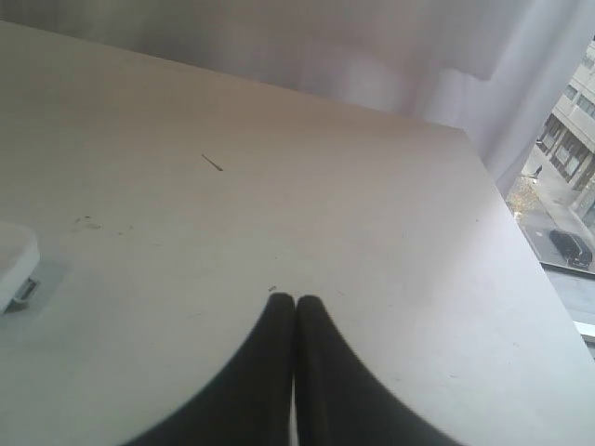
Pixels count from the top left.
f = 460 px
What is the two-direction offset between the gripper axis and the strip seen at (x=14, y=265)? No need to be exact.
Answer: 0.17 m to the left / 0.06 m down.
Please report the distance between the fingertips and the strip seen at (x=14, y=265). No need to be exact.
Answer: 0.24 m.
